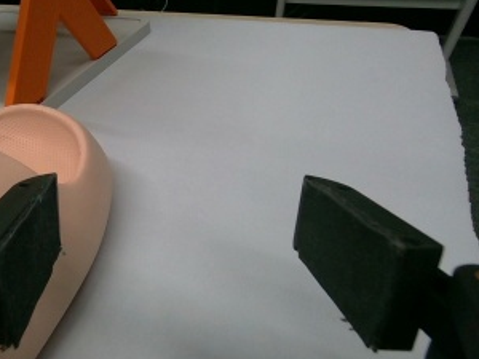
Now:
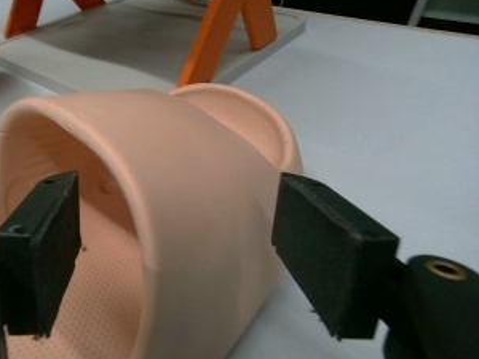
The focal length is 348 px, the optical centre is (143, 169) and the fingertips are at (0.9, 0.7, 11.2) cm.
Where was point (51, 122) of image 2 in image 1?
out of view
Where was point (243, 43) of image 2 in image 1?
[85, 53]
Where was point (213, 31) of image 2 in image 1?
[28, 49]
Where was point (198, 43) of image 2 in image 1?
[15, 64]
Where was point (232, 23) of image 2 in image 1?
[52, 37]
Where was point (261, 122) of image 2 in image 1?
[66, 135]
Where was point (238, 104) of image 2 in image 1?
[46, 121]
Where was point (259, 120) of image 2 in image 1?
[64, 134]
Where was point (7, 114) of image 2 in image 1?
out of view
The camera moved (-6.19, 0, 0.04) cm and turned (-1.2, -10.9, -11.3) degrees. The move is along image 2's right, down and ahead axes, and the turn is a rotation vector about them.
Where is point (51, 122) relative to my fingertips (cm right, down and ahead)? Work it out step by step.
Same point in image 1: out of view, so can't triangulate
Depth by eye ~ 13.0 cm
Right of the camera = (x - centre x) * depth / focal length = (51 - 143) * 13.0 / 348 = -3.4 cm
Down from the camera = (y - centre y) * depth / focal length = (122 - 169) * 13.0 / 348 = -1.8 cm
Offset = (right, down, depth) - fingertips = (-3.4, -1.8, 13.0) - (0.9, 0.7, 11.2) = (-4.3, -2.5, 1.8) cm
Between the fingers? no
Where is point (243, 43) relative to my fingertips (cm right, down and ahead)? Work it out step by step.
Same point in image 1: (85, 53)
Lens distortion: small
Without the rotation = (85, 53) rotated by (1.2, 10.9, 11.3) degrees = (176, 43)
Shift in x = 176 - 243 = -67 px
Pixels from centre = 176 - 143 = 33 px
Depth = (focal length * move right - pixels from centre * move ahead) / shift = (348 * (-6.19) - 33 * 0.04) / (-67) = (-2154.12 - 1.32) / (-67) = -2155.44 / (-67) = 32.2 cm
Right of the camera = (x - centre x) * depth / focal length = (243 - 143) * 32.2 / 348 = 9.3 cm
Down from the camera = (y - centre y) * depth / focal length = (43 - 169) * 32.2 / 348 = -11.7 cm
Offset = (right, down, depth) - fingertips = (9.3, -11.7, 32.2) - (0.9, 0.7, 11.2) = (8.4, -12.4, 21.0) cm
Between the fingers? no
